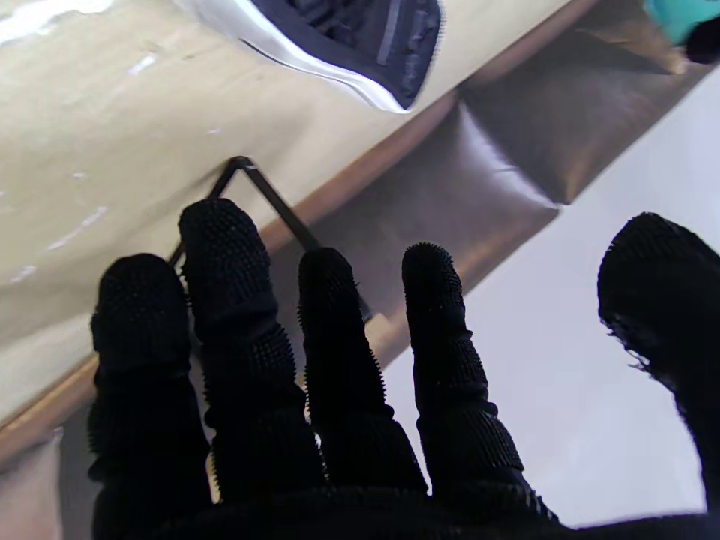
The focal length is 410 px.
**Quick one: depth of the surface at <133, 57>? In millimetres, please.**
168 millimetres

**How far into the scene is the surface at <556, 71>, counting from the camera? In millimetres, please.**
538 millimetres

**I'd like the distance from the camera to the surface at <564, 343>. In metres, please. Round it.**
0.49 metres

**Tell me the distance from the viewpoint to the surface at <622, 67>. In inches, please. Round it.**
21 inches

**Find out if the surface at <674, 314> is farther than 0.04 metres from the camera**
yes

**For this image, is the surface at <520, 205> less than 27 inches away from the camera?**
yes

